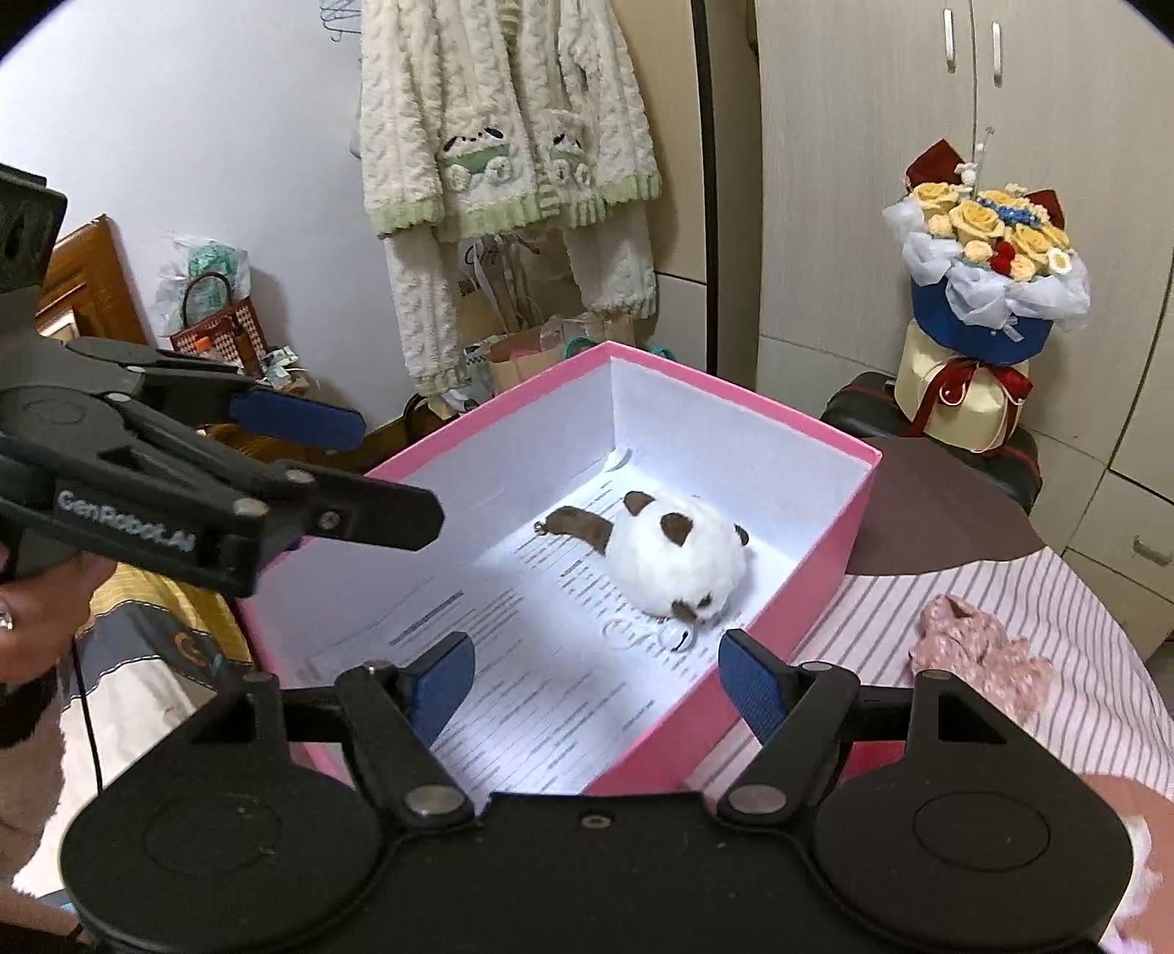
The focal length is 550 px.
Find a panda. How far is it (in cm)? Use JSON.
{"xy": [676, 558], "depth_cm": 28.4}
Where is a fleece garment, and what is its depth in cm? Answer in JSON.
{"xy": [507, 133], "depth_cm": 74.1}
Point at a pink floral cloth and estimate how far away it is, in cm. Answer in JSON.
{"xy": [984, 661], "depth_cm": 21.6}
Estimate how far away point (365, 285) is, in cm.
133.3
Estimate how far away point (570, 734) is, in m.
0.277
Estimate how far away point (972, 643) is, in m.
0.224
